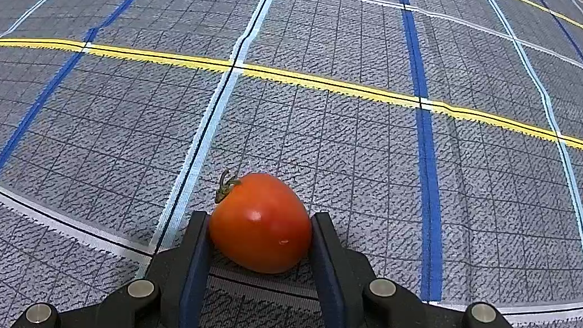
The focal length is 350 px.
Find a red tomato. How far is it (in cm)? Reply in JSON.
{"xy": [261, 223], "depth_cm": 10.1}
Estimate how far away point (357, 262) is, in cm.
8.8
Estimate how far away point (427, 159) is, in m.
0.149
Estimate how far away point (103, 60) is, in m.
0.194
